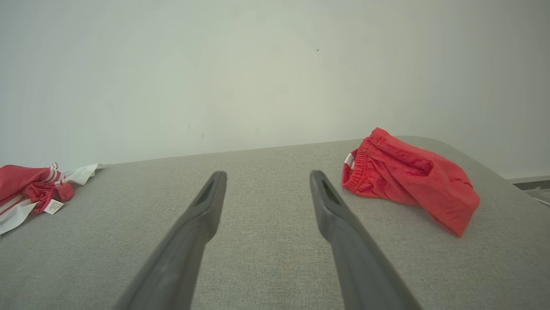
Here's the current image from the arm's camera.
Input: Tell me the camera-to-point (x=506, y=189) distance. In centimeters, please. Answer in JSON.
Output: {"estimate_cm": 28.7}
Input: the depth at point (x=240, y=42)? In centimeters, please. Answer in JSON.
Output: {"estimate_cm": 53.5}
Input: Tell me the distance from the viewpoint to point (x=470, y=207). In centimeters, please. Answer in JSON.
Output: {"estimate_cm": 21.7}
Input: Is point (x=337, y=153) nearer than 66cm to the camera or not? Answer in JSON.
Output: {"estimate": true}
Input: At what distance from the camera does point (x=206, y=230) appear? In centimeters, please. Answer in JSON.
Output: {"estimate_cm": 8.4}
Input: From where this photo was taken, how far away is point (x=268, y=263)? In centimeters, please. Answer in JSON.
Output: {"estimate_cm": 22.9}
